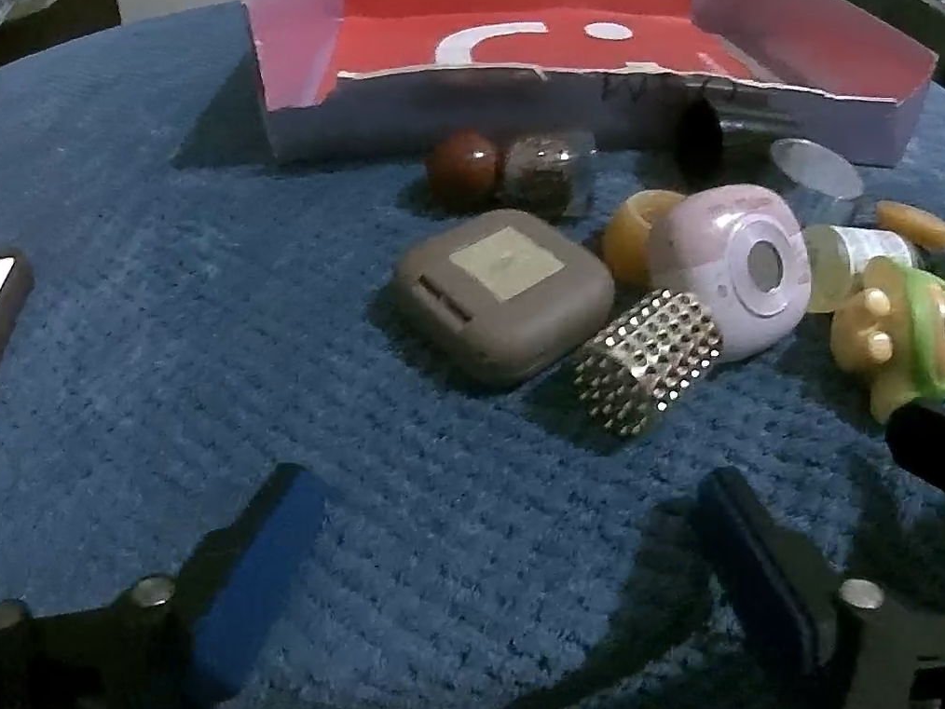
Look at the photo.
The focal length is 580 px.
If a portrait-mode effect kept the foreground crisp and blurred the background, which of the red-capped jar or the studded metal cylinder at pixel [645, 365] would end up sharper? the studded metal cylinder
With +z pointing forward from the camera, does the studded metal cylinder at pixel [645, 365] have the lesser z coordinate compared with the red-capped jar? yes
